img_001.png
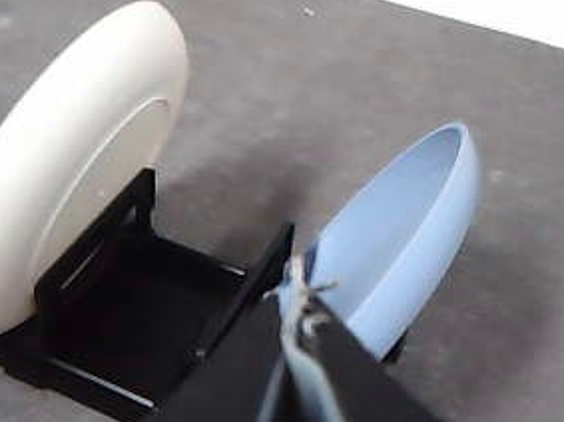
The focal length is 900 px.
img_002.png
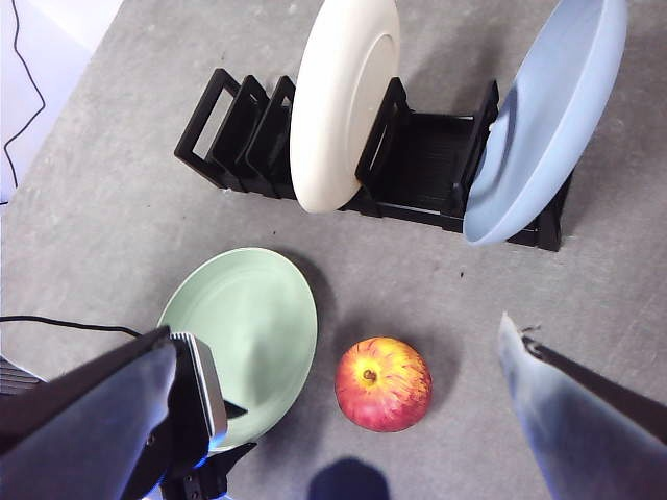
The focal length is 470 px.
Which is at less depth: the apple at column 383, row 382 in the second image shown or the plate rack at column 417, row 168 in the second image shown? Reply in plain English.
Closer: the apple

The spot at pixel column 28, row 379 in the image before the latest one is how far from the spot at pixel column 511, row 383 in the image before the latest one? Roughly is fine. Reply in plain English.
Roughly 27 cm.

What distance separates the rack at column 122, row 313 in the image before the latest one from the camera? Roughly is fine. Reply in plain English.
Somewhere near 53 cm.

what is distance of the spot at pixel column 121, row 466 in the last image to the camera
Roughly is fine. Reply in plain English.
Approximately 10 cm.

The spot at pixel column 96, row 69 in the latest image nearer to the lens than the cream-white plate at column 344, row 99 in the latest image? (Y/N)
N.

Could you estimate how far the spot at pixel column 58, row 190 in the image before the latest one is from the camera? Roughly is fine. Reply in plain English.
That's 40 cm.

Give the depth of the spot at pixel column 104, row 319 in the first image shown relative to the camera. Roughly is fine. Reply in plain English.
It's roughly 53 cm from the lens.

